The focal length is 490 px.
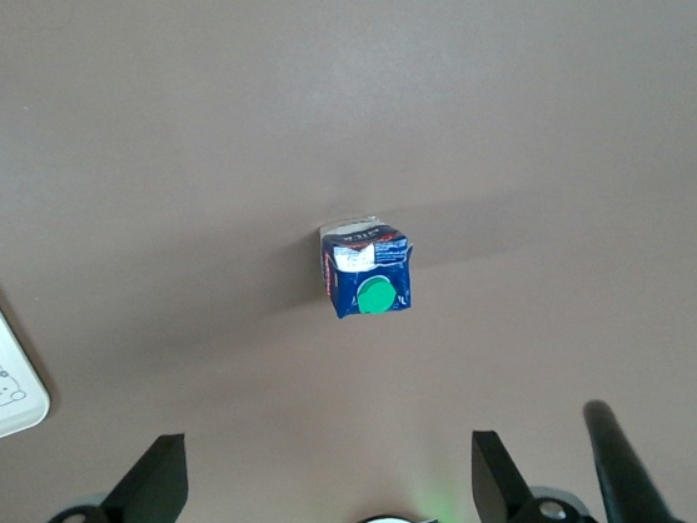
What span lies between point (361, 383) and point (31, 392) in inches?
16.56

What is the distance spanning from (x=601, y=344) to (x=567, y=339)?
0.053 meters

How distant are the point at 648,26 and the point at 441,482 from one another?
0.663m

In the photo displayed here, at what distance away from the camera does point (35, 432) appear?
0.638 m

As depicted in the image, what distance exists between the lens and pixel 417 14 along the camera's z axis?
1.805 ft

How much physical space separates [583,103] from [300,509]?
67.0 cm

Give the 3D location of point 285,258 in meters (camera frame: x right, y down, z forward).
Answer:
(-0.078, -0.004, 0.608)

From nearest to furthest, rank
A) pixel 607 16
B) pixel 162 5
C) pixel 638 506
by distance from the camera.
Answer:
pixel 638 506 < pixel 162 5 < pixel 607 16

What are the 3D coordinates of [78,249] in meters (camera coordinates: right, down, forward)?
(-0.325, -0.014, 0.587)

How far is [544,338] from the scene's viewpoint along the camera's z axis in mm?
660

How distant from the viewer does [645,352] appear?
26.67 inches

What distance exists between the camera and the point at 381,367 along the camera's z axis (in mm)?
653

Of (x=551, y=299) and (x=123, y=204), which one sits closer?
(x=123, y=204)

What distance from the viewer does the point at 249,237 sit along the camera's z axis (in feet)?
1.962

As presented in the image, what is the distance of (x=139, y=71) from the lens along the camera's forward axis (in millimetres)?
545

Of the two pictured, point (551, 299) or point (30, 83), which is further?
point (551, 299)

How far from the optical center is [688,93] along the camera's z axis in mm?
593

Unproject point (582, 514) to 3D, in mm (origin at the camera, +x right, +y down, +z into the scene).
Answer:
(51, 55, 103)

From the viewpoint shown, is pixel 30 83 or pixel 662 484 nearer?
pixel 30 83

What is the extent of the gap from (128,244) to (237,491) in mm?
373

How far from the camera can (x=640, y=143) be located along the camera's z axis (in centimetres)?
60.4

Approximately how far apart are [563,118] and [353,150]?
0.264 meters

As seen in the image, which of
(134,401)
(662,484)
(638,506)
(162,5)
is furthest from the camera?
(662,484)
